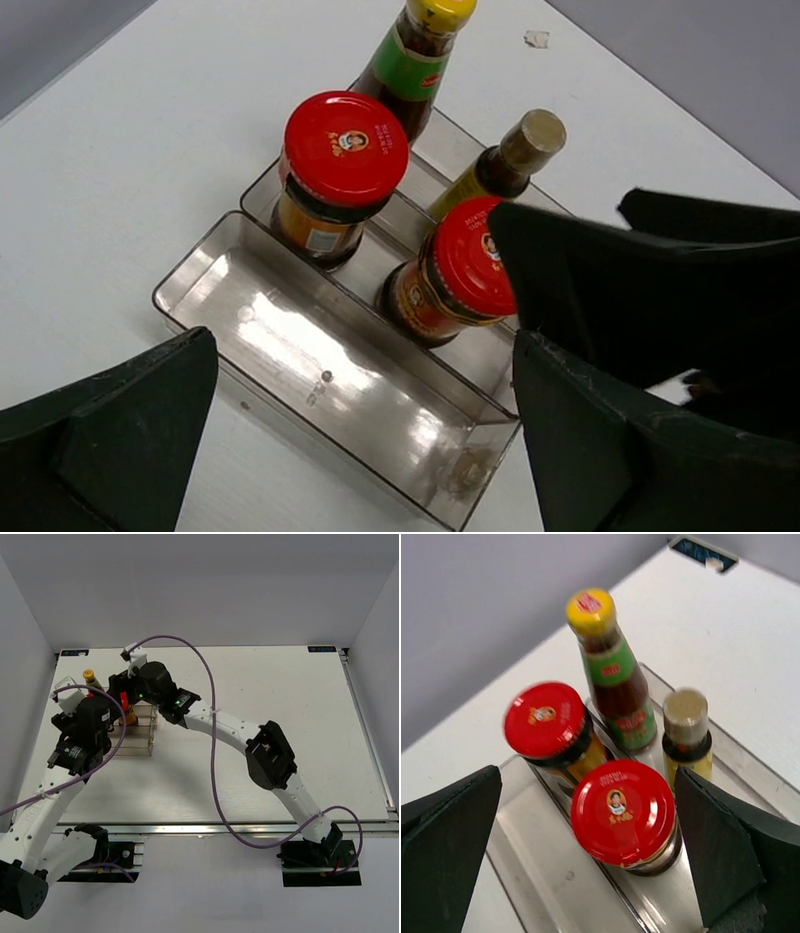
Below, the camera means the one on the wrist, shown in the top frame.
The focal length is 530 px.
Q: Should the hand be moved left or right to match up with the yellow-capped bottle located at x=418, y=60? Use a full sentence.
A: To center on the yellow-capped bottle located at x=418, y=60, the arm must translate right.
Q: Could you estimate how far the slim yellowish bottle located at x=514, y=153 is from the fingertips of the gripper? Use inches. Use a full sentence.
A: From the end effector fingertips to the slim yellowish bottle located at x=514, y=153 it is 7.6 inches.
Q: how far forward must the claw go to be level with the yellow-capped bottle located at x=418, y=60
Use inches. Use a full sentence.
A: The forward offset of the yellow-capped bottle located at x=418, y=60 from the gripper's fingertips along the approach axis is 7.3 inches.
